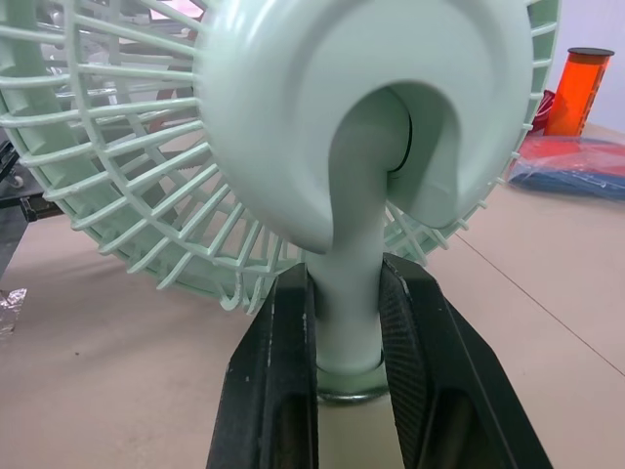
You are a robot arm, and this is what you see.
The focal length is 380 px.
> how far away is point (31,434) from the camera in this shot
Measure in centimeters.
20.0 centimeters.
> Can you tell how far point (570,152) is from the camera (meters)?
0.408 meters.
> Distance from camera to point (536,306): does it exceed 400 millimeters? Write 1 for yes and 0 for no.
0
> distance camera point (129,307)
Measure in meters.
0.281 meters.
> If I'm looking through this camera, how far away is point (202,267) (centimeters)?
9.4 centimeters.
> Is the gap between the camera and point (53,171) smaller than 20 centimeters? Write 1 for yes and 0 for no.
1
